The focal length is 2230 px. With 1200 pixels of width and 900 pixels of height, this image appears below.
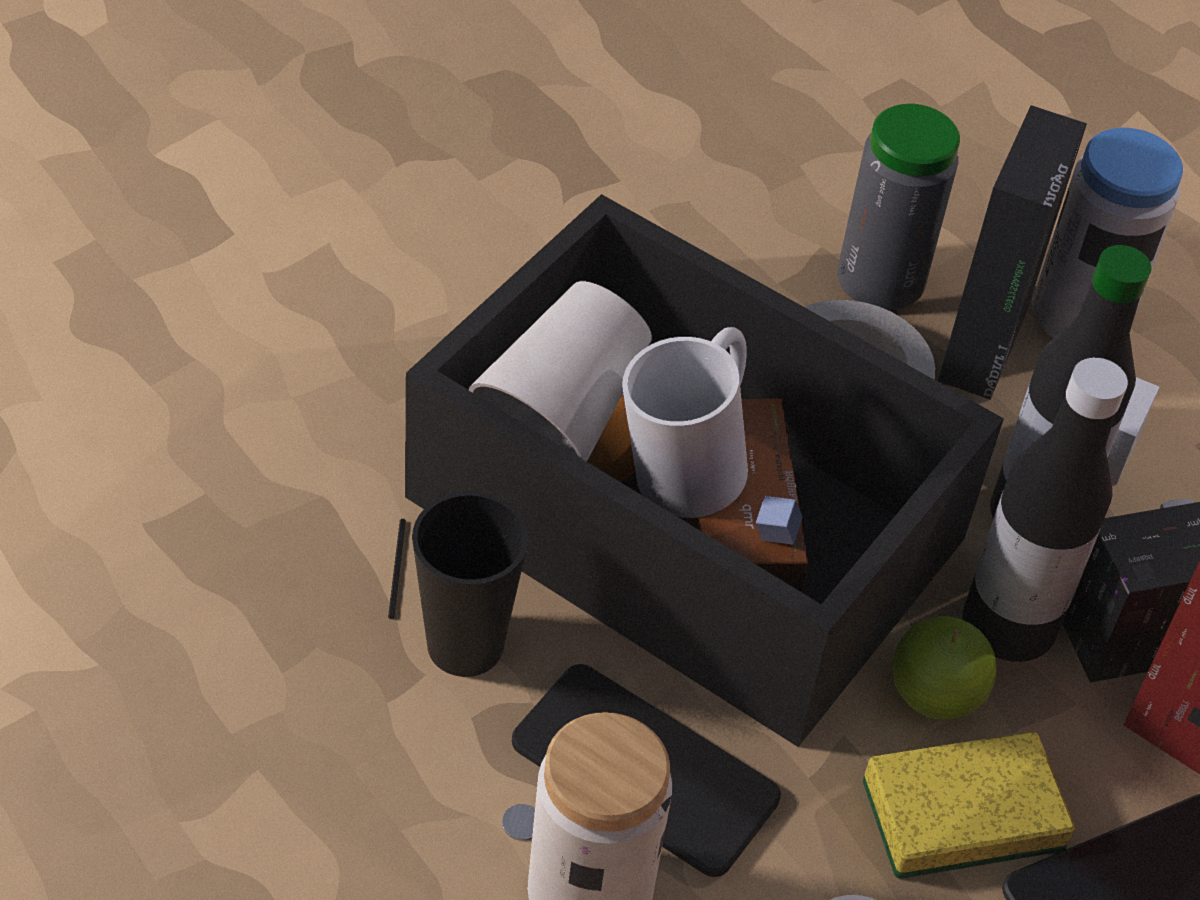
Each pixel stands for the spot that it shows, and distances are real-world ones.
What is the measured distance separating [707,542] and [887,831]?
0.642ft

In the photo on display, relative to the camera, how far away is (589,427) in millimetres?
1304

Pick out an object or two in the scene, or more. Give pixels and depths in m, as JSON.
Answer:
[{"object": "coin", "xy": [519, 822], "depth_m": 1.277}]

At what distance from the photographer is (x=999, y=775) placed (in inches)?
50.89

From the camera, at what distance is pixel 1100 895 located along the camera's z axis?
1.27 meters

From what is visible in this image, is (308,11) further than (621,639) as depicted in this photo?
Yes

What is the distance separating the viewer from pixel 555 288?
4.668ft

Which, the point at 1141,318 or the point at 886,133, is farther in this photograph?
the point at 1141,318

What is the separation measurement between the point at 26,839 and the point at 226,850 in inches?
4.40

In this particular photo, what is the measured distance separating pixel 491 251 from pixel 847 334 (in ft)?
1.00

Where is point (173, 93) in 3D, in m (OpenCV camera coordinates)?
(-0.315, -0.264, 1.649)

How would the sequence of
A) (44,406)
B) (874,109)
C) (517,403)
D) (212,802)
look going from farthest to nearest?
(874,109) → (44,406) → (517,403) → (212,802)

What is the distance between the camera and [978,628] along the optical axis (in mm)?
1372

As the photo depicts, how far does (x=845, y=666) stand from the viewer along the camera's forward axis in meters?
1.32

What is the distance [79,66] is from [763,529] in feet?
2.24

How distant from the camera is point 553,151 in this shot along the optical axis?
1639 mm

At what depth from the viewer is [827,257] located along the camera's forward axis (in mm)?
1589

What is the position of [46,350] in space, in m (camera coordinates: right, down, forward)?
(-0.368, -0.066, 1.481)
